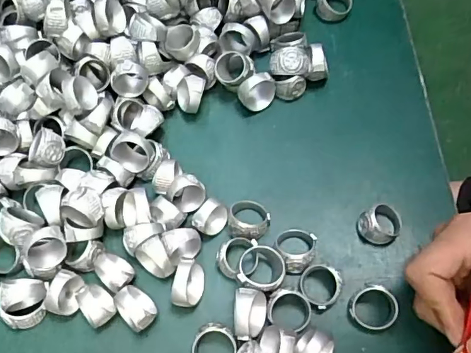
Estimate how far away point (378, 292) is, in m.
0.257
